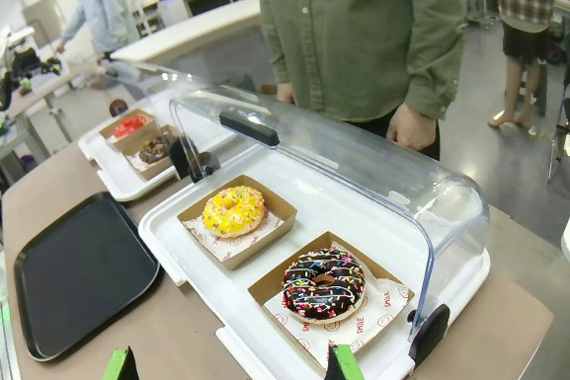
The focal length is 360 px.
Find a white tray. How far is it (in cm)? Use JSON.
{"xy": [281, 370], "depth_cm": 36.4}
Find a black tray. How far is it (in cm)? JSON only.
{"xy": [88, 265], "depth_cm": 56.9}
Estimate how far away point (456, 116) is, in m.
1.850
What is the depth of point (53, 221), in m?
0.673
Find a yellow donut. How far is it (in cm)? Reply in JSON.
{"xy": [235, 210], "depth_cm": 50.5}
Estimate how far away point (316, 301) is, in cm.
36.9
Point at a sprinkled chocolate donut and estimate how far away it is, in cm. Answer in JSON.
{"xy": [323, 284], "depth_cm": 38.1}
